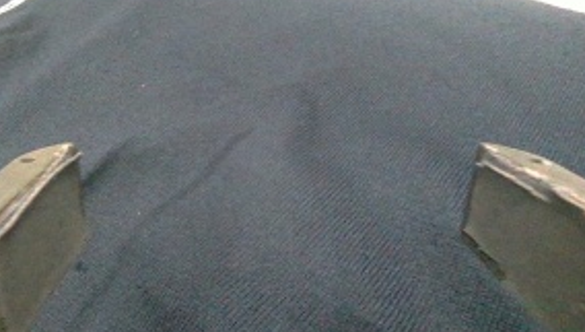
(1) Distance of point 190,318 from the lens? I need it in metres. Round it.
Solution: Estimated at 0.13m.
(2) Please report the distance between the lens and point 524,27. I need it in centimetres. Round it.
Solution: The camera is 25cm from point 524,27.
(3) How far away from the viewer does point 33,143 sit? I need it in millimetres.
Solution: I'd estimate 179mm.
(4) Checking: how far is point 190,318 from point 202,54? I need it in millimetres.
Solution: roughly 146mm
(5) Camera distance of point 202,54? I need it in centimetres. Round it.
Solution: The depth is 23cm.
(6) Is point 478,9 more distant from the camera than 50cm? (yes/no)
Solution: no
